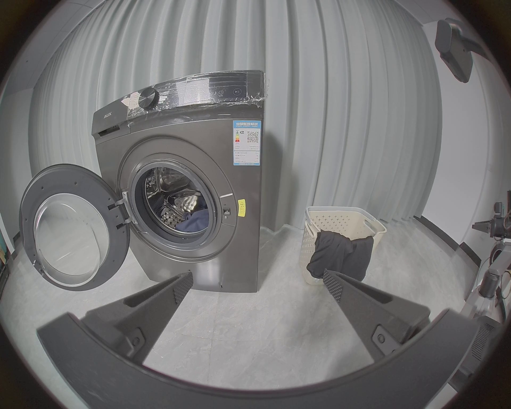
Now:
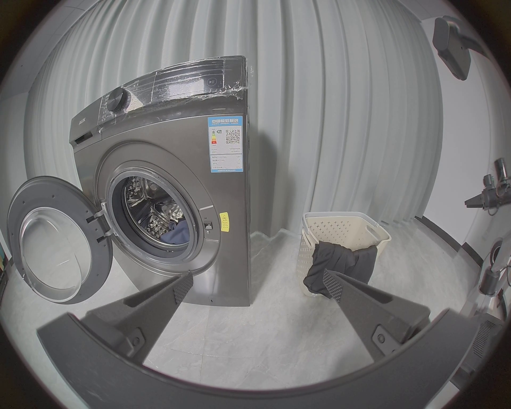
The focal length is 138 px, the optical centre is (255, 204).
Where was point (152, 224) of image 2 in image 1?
[165, 215]
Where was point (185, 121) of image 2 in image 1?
[213, 122]
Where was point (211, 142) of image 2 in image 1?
[235, 140]
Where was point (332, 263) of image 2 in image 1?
[332, 249]
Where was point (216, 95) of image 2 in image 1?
[240, 103]
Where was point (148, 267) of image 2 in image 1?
[163, 253]
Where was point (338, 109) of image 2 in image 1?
[340, 112]
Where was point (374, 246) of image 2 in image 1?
[370, 237]
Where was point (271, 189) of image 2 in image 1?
[276, 185]
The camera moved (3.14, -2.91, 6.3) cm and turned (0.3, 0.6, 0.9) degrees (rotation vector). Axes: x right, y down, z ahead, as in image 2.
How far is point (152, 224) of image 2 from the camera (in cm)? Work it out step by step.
Match in image 1: (165, 215)
Lens distortion: too large to triangulate
Depth by eye ≈ 60.0 cm
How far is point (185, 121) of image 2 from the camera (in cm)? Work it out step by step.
Match in image 1: (213, 122)
Lens distortion: too large to triangulate
Depth by eye ≈ 22.6 cm
